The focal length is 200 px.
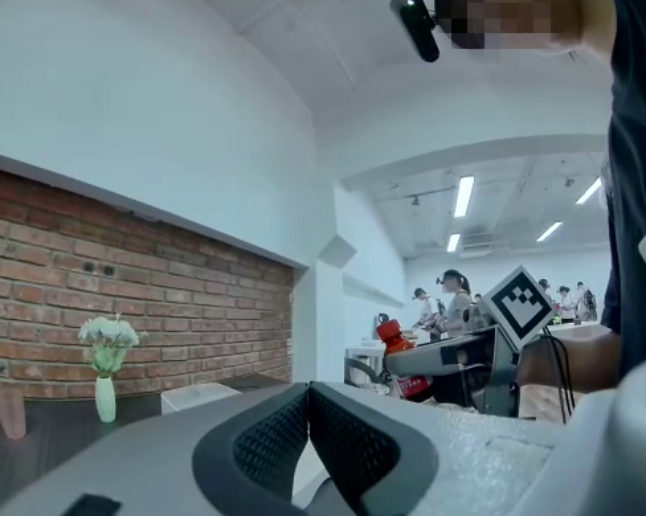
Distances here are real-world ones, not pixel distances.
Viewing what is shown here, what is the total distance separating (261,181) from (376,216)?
2905mm

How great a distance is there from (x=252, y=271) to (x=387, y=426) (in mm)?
1131

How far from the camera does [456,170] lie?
107.15 inches

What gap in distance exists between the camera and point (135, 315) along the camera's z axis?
53.9cm

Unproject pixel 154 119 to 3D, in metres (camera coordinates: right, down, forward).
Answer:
(-0.646, -0.571, 0.562)

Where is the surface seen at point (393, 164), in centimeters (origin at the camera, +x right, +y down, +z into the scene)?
(52.9, -70.1, 141.5)

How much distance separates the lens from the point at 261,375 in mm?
936

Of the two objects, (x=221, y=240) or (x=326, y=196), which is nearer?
(x=221, y=240)

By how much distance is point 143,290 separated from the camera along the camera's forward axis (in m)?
0.585

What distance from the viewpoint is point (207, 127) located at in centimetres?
79.5

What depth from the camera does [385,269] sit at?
363.7 cm

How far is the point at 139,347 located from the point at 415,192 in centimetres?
382.5

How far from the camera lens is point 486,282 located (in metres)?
4.422

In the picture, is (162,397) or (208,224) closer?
(162,397)

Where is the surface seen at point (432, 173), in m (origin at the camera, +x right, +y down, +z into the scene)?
(1.683, -1.320, 2.842)

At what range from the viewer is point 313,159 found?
1.734 m

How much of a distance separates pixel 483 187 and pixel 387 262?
225.5 cm

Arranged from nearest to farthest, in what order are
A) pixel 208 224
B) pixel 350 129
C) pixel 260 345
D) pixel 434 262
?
pixel 208 224 → pixel 260 345 → pixel 350 129 → pixel 434 262

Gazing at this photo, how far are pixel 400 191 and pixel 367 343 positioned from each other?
2.486 meters

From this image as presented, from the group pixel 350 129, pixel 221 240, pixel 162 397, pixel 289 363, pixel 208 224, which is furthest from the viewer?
pixel 350 129

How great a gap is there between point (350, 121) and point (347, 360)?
7.725 feet

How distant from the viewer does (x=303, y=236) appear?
4.560 feet
